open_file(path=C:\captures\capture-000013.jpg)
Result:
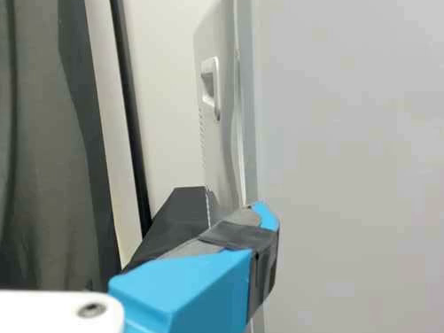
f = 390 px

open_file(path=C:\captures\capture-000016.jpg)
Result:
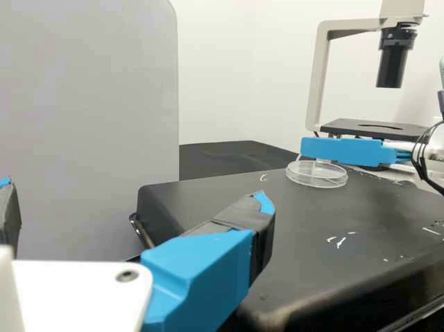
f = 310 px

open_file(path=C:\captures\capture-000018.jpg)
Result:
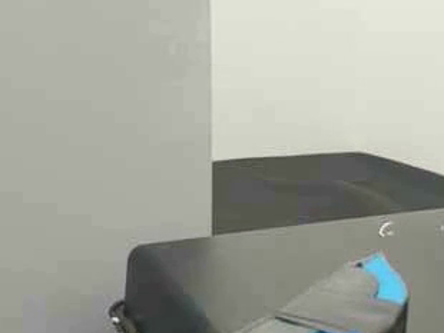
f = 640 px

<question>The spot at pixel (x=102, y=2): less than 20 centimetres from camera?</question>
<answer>no</answer>
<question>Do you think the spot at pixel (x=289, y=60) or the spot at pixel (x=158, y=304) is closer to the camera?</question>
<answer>the spot at pixel (x=158, y=304)</answer>
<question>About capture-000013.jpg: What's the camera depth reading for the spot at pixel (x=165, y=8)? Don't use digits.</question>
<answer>sixty-eight centimetres</answer>
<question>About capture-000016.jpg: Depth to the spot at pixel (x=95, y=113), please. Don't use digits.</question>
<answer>thirty centimetres</answer>
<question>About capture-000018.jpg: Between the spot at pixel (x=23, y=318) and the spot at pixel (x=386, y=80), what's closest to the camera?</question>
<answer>the spot at pixel (x=23, y=318)</answer>
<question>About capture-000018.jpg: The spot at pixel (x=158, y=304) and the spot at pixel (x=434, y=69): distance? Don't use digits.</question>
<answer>seventy-eight centimetres</answer>
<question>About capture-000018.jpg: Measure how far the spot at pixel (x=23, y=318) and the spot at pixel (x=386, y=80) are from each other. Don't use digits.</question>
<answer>eighty-three centimetres</answer>
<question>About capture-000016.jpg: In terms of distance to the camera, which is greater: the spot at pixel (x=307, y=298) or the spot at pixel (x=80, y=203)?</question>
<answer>the spot at pixel (x=80, y=203)</answer>
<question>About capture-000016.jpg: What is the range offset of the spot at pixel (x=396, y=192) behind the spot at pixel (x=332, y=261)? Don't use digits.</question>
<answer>thirteen centimetres</answer>
